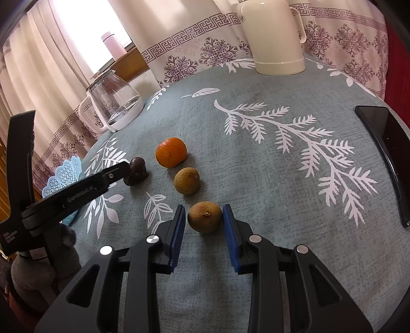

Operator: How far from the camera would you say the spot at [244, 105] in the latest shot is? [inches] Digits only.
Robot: 8.8
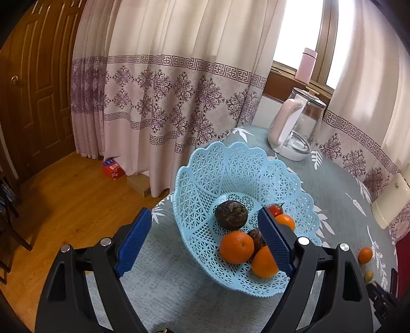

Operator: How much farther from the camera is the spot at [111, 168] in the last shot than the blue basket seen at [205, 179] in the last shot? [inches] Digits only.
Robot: 34.4
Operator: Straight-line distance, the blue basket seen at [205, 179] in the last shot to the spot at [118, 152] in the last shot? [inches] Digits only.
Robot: 44.8
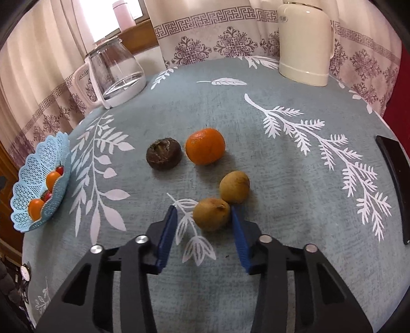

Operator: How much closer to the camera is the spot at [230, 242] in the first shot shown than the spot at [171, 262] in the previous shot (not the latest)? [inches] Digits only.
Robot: 2.6
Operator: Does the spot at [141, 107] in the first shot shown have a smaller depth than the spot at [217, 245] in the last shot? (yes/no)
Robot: no
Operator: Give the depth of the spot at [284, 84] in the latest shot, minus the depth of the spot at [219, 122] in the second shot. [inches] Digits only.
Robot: -15.4
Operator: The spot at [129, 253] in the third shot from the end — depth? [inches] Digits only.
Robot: 2.7
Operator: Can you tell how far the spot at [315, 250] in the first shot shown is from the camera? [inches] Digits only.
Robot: 3.1
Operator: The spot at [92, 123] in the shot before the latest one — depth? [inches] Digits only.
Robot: 40.0
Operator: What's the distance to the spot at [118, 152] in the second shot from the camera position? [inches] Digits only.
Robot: 44.0
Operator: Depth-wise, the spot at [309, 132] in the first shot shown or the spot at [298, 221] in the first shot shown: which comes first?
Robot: spot at [298, 221] in the first shot shown
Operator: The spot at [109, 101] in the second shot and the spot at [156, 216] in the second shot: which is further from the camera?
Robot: spot at [109, 101] in the second shot
